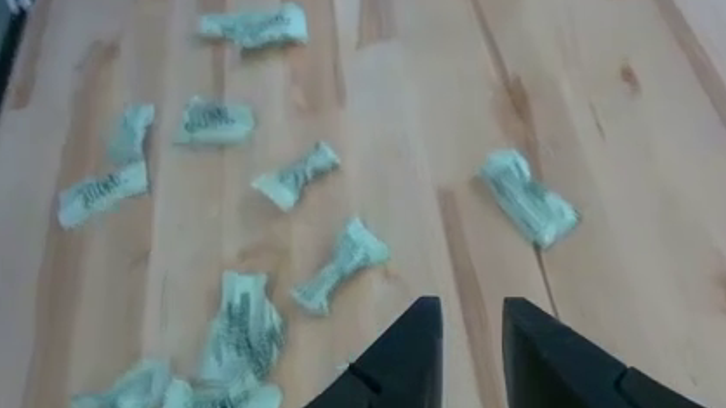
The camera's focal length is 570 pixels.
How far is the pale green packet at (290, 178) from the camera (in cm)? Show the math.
Real span ≈ 4.7 cm
Edges: (269, 197), (328, 145)
Span in the image = √((328 - 269)² + (197 - 145)²) = 79 px
Distance from the camera = focal length · real span / span in the image = 570 · 4.7 / 79 = 33.9 cm
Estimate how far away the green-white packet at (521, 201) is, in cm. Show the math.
Real span ≈ 2.5 cm
Edges: (508, 215), (540, 183)
Span in the image = √((540 - 508)² + (215 - 183)²) = 45 px
Distance from the camera = focal length · real span / span in the image = 570 · 2.5 / 45 = 31.7 cm
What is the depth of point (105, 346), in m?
0.314
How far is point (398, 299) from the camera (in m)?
0.295
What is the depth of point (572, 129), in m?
0.325
